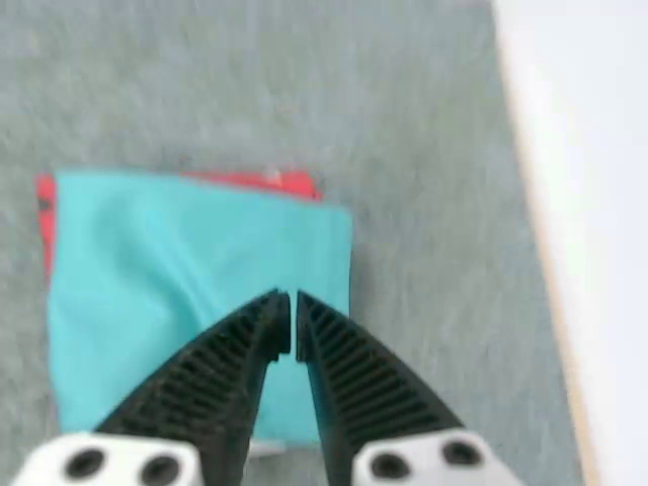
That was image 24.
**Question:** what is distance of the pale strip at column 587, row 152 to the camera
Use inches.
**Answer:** Approximately 14.7 inches.

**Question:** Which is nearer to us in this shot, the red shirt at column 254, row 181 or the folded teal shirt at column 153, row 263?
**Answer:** Going with the folded teal shirt.

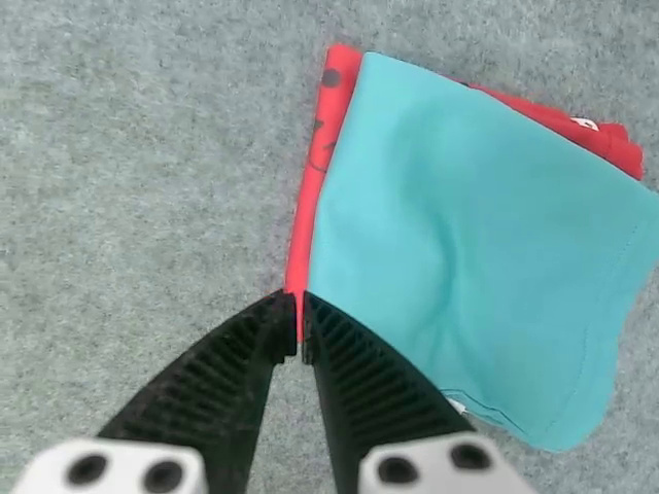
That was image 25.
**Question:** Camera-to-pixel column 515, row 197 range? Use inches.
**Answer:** Looks like 8.5 inches.

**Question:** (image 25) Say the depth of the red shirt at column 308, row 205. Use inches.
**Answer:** Roughly 9.4 inches from the viewpoint.

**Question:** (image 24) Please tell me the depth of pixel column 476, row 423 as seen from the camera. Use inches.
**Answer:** Pixel column 476, row 423 sits about 13.5 inches away.

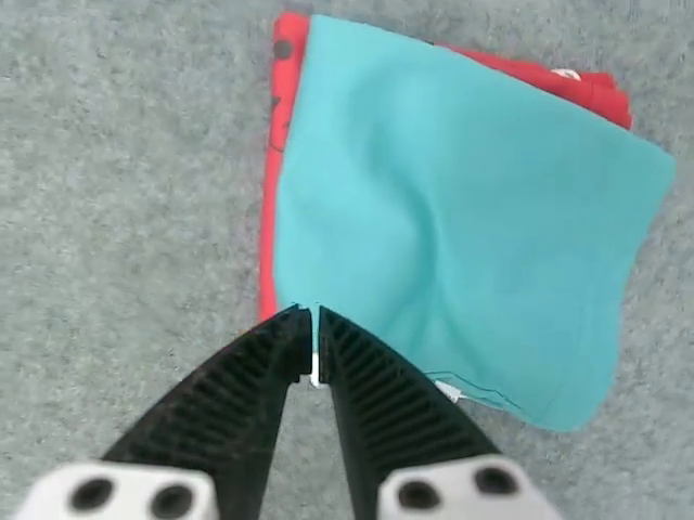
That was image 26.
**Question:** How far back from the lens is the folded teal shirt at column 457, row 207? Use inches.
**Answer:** Roughly 8.3 inches.

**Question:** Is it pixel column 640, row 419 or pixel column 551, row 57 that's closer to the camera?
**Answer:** I'd say pixel column 551, row 57.

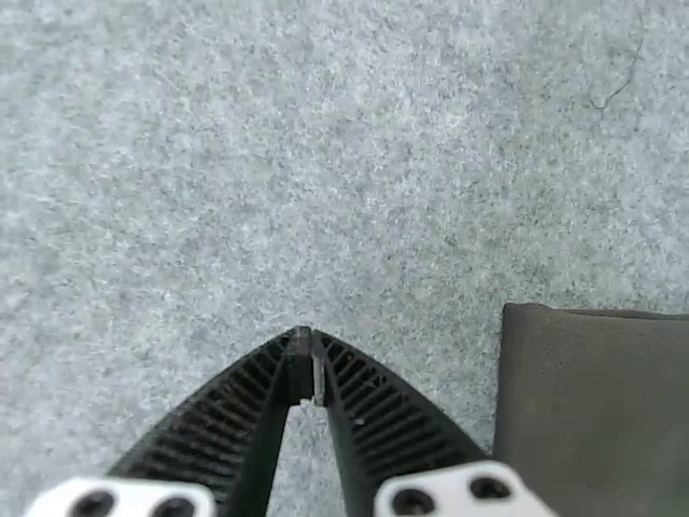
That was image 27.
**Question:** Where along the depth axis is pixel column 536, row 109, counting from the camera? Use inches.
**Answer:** Around 7.0 inches.

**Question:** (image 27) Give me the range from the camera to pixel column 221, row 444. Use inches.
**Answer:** 3.4 inches, roughly.

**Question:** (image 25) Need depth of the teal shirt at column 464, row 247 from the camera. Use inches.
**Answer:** 8.6 inches from the camera.

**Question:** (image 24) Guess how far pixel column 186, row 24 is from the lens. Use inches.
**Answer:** It's roughly 13.0 inches from the lens.

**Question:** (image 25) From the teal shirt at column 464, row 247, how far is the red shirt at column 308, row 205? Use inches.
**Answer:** Somewhere around 3.1 inches.

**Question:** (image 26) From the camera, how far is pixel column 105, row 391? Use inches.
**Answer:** Roughly 9.9 inches from the viewpoint.

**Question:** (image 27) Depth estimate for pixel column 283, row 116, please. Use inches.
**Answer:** The depth is 6.5 inches.

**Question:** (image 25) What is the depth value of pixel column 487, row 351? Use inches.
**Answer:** It's about 8.8 inches away.

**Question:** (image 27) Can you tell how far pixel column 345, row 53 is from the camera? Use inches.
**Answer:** 6.6 inches from the camera.

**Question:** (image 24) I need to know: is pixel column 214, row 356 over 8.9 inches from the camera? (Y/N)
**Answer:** N

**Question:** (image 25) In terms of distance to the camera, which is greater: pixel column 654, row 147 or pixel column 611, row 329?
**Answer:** The farther one is pixel column 654, row 147.

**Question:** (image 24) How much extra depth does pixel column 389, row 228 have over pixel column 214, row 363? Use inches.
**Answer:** Pixel column 389, row 228 sits 9.9 inches further back.

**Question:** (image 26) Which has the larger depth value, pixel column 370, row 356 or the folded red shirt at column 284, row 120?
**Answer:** My answer is the folded red shirt at column 284, row 120.

